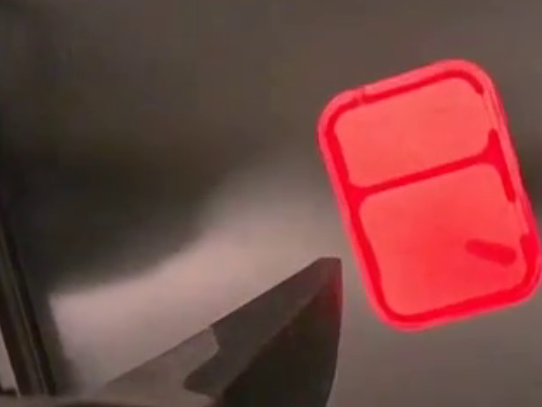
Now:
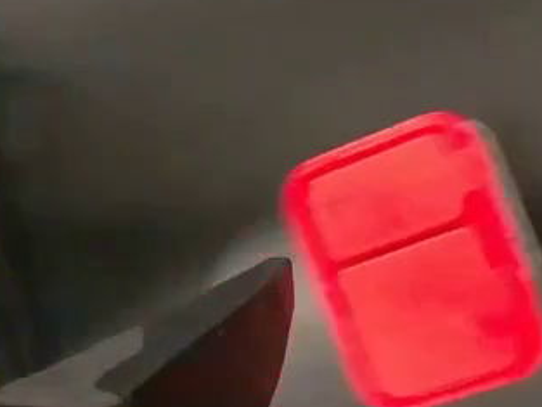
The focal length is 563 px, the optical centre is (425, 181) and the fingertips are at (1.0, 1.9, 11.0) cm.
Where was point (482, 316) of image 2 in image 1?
[489, 244]
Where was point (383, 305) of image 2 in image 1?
[398, 230]
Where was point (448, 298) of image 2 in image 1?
[458, 228]
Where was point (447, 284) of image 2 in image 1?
[459, 215]
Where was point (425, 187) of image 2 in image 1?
[451, 124]
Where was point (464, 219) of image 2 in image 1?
[485, 155]
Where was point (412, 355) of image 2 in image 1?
[421, 277]
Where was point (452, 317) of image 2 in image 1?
[461, 245]
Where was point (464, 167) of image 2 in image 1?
[487, 109]
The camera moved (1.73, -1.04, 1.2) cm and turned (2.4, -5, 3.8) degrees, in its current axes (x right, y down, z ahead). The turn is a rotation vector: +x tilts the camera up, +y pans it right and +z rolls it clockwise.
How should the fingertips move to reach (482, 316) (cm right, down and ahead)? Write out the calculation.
In image 1: (489, 244)
Lens distortion: small
Without the rotation = (489, 244) rotated by (-2.4, 5, -3.8) degrees = (545, 263)
Disparity in x = 545 − 482 = 63 px
Pixels from centre = 545 − 425 = 120 px
Depth = (focal length × move right − pixels from centre × move ahead) / disparity = (563 × 1.73 − 120 × 1.2) / 63 = (973.99 − 144) / 63 = 829.99 / 63 = 13.2 cm
Right of the camera = (x − centre x) × depth / focal length = (482 − 425) × 13.2 / 563 = 1.3 cm
Down from the camera = (y − centre y) × depth / focal length = (316 − 181) × 13.2 / 563 = 3.2 cm
From the fingertips = (right, down, depth) − fingertips = (1.3, 3.2, 13.2) − (1.0, 1.9, 11.0) = (0.3, 1.3, 2.2) cm
Would the fingertips close on that exact spot? no
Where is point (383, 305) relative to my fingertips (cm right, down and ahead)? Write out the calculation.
In image 1: (398, 230)
Lens distortion: small
Without the rotation = (398, 230) rotated by (-2.4, 5, -3.8) degrees = (451, 254)
Disparity in x = 451 − 383 = 68 px
Pixels from centre = 451 − 425 = 26 px
Depth = (focal length × move right − pixels from centre × move ahead) / disparity = (563 × 1.73 − 26 × 1.2) / 68 = (973.99 − 31.2) / 68 = 942.79 / 68 = 13.9 cm
Right of the camera = (x − centre x) × depth / focal length = (383 − 425) × 13.9 / 563 = -1.0 cm
Down from the camera = (y − centre y) × depth / focal length = (305 − 181) × 13.9 / 563 = 3.1 cm
From the fingertips = (right, down, depth) − fingertips = (-1.0, 3.1, 13.9) − (1.0, 1.9, 11.0) = (-2.0, 1.2, 2.9) cm
Would the fingertips close on that exact spot? no
